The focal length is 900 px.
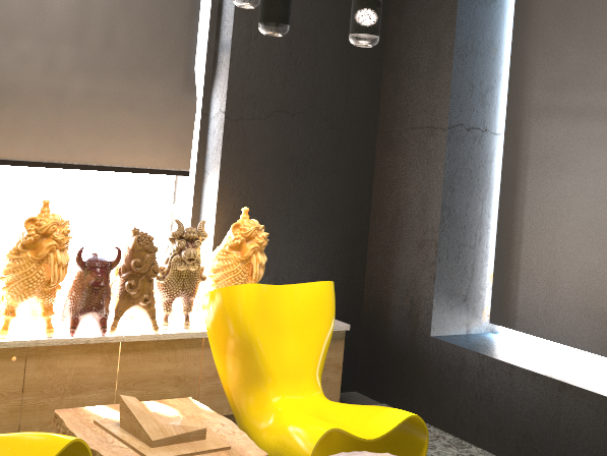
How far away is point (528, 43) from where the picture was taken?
5240mm

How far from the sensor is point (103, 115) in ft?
16.5

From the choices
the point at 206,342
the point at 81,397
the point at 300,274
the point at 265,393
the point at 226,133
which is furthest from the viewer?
the point at 300,274

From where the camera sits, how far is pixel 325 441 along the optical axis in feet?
14.4

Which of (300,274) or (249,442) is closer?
(249,442)

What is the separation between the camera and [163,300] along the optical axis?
4.78 meters

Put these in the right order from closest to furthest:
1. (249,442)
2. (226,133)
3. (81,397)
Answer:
(249,442) < (81,397) < (226,133)

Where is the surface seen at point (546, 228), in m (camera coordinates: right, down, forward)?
(1.39, 0.00, 5.12)

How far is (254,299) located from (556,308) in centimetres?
187

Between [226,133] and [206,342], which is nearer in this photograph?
[206,342]

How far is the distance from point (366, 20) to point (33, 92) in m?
2.16

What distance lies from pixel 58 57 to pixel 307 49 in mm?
1475

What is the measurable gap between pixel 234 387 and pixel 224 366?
0.10 meters

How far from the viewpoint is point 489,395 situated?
4.90 meters

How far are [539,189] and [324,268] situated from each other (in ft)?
4.65

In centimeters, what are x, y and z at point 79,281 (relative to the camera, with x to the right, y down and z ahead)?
(-107, 25, 444)

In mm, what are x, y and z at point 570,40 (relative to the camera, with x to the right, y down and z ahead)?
(1519, -1058, 4963)

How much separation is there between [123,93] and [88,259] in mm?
1099

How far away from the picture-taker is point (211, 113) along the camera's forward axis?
17.5ft

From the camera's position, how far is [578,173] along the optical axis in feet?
16.2

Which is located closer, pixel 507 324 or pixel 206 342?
pixel 206 342

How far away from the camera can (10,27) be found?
4718 millimetres

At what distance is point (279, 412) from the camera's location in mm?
4085
